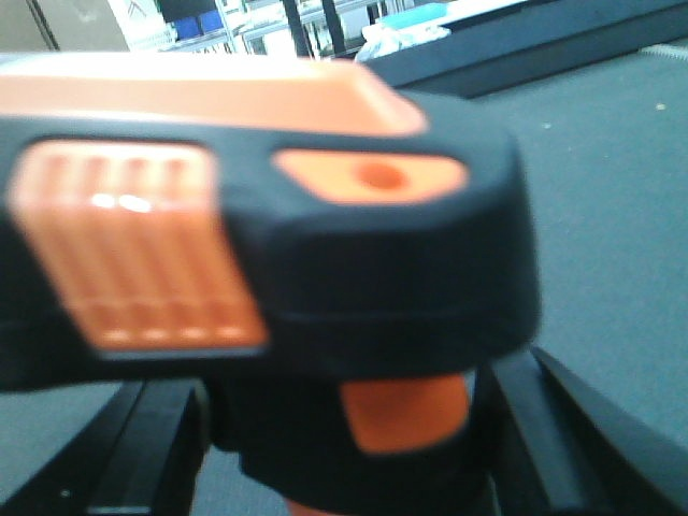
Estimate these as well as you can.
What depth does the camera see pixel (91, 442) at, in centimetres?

8.1 cm.

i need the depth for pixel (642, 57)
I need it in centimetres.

63.6 cm.

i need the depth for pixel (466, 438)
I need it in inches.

3.9 in.

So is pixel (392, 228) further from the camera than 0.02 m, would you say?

Yes.

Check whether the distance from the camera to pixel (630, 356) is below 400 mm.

Yes.

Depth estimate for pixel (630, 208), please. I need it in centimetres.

35.3 cm.

